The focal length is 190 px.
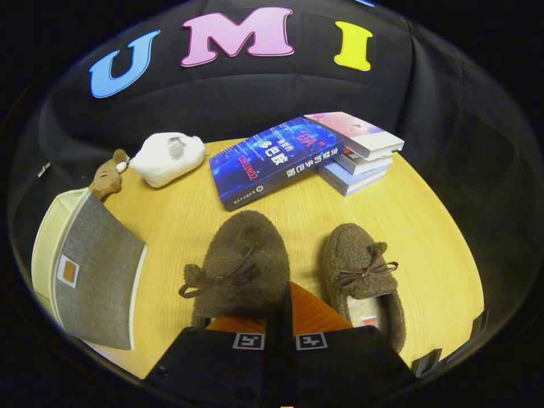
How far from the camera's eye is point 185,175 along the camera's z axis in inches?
17.44

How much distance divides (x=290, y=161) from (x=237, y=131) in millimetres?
391

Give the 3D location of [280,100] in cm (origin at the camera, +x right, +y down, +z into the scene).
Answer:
(2.4, -41.3, 54.8)

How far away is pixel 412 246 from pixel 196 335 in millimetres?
352

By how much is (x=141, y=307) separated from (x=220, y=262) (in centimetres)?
24.2

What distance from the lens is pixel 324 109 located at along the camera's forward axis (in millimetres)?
602

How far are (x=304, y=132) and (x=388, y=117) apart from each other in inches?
24.13

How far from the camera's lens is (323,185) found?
1.280 ft

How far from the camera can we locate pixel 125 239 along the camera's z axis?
228 millimetres

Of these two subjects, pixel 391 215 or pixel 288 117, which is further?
pixel 288 117

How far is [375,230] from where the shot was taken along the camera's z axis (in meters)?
0.294

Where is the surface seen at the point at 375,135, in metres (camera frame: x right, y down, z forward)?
(0.252, -0.198, 0.377)

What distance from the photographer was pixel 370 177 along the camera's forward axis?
0.371 metres

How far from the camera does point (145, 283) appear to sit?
23.6 cm

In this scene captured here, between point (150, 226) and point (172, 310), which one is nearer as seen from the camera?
point (172, 310)

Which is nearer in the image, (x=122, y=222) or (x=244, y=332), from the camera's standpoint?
(x=244, y=332)

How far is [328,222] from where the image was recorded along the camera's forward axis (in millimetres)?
315

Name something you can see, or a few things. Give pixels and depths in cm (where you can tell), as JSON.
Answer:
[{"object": "storage box", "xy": [48, 238]}, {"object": "small brown plush toy", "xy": [107, 177]}, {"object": "blue book", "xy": [275, 158], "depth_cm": 34.8}, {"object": "white plush toy", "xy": [167, 158], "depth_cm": 36.4}, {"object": "round wooden table", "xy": [425, 226], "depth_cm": 28.5}, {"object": "grey fabric lid", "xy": [96, 277]}]
